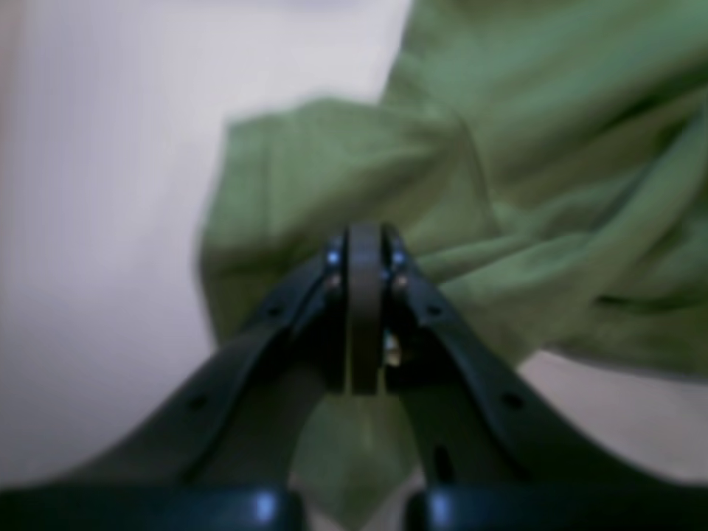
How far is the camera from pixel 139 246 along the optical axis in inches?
6.91

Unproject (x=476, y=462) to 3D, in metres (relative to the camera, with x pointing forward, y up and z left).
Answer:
(0.063, -0.031, -0.019)

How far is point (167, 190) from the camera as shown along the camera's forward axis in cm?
17.4

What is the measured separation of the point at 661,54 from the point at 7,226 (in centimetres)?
28.1

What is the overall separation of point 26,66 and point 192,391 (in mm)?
220

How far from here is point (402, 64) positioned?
15.4cm

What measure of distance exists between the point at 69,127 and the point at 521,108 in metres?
0.197

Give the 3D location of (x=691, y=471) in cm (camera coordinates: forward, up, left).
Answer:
(13.1, -7.0, -11.4)

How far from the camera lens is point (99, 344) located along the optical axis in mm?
177

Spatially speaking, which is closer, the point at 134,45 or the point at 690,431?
the point at 690,431

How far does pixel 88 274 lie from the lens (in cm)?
18.0

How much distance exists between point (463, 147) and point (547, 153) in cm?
2.9

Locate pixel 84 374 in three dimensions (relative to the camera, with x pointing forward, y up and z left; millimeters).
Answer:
(178, -48, 119)

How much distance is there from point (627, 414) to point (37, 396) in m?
0.245

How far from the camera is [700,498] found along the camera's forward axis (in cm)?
3.8

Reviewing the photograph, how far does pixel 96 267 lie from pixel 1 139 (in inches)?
3.36

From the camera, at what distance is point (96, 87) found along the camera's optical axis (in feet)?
0.609

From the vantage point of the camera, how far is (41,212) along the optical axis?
0.188m

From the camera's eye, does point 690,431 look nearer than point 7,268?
Yes

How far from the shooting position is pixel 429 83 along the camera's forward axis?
14.7 cm
